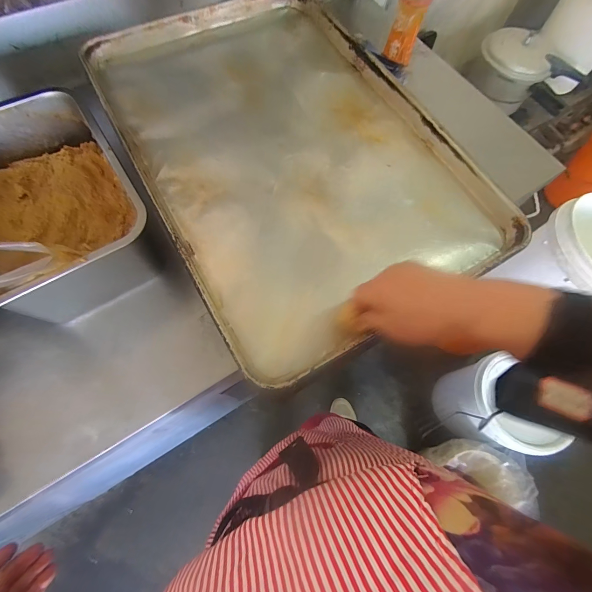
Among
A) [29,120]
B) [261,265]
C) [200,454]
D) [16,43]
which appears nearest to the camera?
[261,265]

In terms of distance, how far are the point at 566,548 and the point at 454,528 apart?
2.21 inches

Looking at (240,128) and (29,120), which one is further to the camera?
(29,120)

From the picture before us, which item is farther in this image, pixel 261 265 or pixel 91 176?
pixel 91 176

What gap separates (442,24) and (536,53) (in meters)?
0.375

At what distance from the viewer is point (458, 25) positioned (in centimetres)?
126.8

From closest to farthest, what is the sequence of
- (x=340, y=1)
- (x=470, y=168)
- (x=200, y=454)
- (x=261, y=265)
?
(x=261, y=265) < (x=470, y=168) < (x=340, y=1) < (x=200, y=454)

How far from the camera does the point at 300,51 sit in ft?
1.729

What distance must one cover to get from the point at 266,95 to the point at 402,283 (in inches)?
15.91

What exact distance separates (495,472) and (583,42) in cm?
161.4

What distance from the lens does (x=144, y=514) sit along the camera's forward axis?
3.549 ft

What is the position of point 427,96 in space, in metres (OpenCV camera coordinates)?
(0.330, -0.500, 0.781)

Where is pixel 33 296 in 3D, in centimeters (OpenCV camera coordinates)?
(-37.1, 0.2, 42.9)

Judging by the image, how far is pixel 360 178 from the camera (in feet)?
1.390

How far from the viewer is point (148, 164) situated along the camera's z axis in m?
0.424

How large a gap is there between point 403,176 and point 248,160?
0.219m

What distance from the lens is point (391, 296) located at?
0.262 m

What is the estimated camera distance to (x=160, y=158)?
422 millimetres

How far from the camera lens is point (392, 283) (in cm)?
26.3

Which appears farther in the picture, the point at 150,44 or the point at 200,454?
the point at 200,454

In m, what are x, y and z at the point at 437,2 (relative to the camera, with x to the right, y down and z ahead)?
(0.538, -1.113, 1.189)

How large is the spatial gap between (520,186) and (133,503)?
1548mm

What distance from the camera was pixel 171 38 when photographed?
1.708 feet
